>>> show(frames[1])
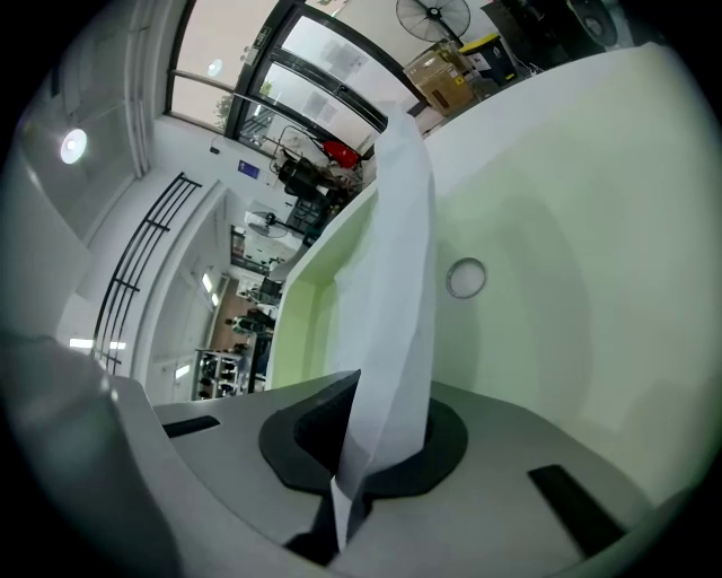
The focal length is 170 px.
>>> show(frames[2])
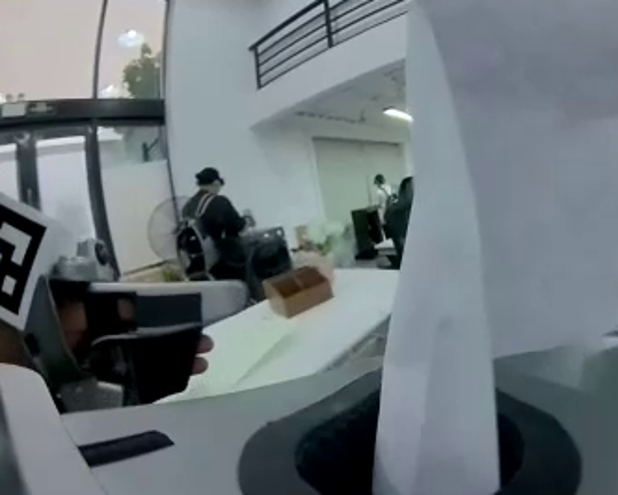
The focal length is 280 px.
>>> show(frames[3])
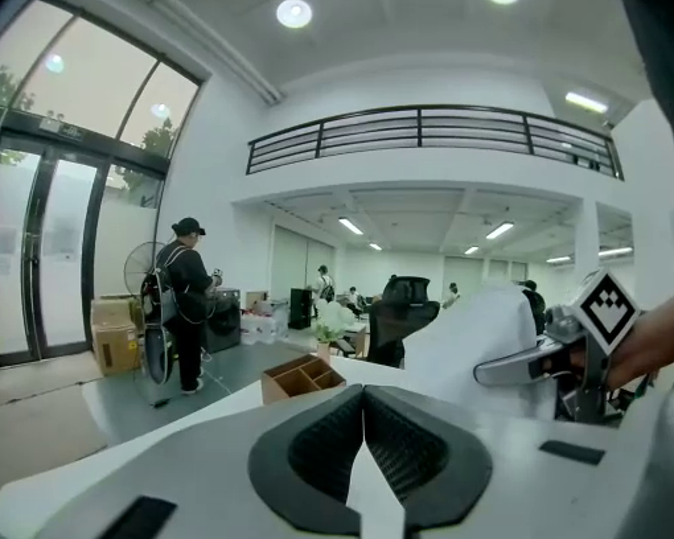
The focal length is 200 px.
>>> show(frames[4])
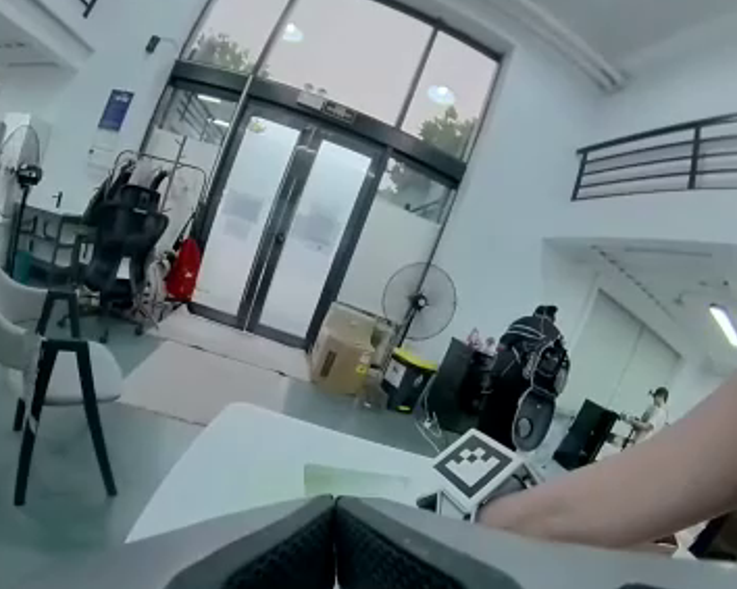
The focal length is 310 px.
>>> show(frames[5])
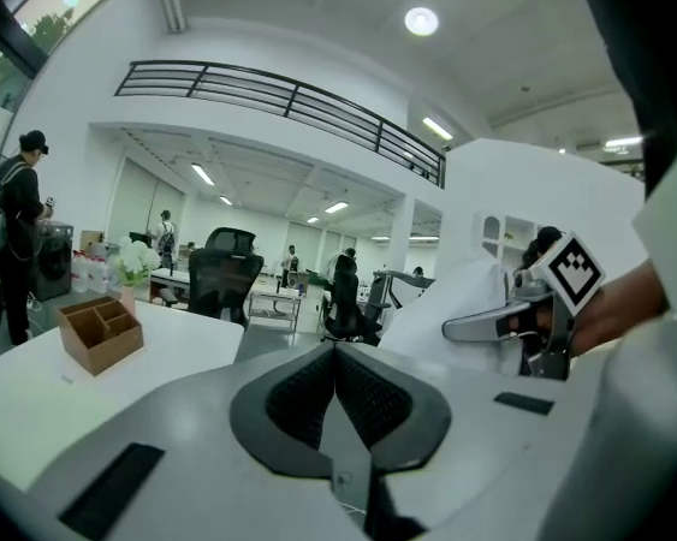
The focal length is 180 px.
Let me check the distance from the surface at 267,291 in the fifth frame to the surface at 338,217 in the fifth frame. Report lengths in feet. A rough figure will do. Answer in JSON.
{"result_ft": 11}
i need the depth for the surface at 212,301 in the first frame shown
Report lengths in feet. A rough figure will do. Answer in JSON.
{"result_ft": 16}
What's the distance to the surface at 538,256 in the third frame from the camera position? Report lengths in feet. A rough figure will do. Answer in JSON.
{"result_ft": 14}
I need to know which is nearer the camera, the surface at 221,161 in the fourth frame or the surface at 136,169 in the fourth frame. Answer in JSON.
{"result": "surface at 136,169 in the fourth frame"}
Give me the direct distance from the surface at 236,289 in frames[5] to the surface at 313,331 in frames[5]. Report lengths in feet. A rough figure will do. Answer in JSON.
{"result_ft": 6}
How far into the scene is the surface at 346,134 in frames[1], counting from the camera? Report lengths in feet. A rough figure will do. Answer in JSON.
{"result_ft": 8}
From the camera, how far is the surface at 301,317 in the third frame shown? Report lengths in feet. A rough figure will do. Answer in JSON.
{"result_ft": 17}
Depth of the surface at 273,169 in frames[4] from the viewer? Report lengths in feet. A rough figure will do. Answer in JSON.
{"result_ft": 11}
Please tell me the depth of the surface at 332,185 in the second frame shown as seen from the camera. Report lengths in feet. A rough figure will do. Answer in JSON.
{"result_ft": 19}
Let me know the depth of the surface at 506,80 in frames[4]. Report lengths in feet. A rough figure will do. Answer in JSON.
{"result_ft": 12}
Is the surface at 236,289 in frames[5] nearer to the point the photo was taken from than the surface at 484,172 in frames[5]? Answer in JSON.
{"result": true}
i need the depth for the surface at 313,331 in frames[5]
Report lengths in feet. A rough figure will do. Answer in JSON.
{"result_ft": 9}
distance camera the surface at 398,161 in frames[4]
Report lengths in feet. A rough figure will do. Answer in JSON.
{"result_ft": 12}
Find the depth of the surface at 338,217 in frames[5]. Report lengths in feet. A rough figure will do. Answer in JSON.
{"result_ft": 17}
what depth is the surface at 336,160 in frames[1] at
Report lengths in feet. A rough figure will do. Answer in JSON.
{"result_ft": 8}
